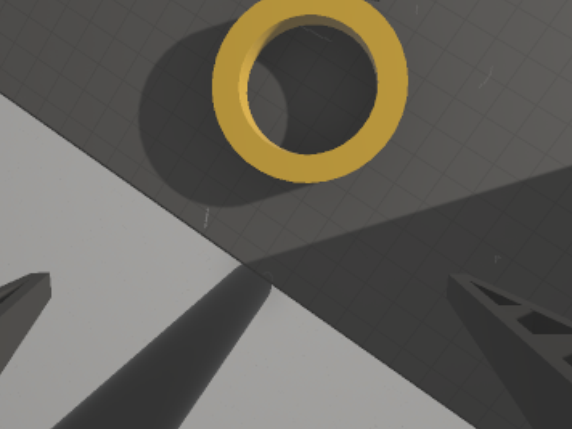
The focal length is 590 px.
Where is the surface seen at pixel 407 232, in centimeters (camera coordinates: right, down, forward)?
(6.9, 1.0, 34.4)

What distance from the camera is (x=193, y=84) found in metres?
0.352

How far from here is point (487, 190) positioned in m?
0.337

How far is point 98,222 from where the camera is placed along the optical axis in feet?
4.092

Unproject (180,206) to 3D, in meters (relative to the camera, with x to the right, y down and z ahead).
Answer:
(-0.066, -0.005, 0.360)

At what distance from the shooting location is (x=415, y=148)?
1.113 feet

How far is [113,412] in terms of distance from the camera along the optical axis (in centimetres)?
50.7

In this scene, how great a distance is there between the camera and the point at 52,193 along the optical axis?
4.117 feet

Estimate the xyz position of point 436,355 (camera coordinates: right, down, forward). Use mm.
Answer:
(85, 81, 349)

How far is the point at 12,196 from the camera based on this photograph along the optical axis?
1268mm

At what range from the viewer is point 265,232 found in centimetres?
35.5

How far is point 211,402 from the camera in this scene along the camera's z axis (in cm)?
125.3
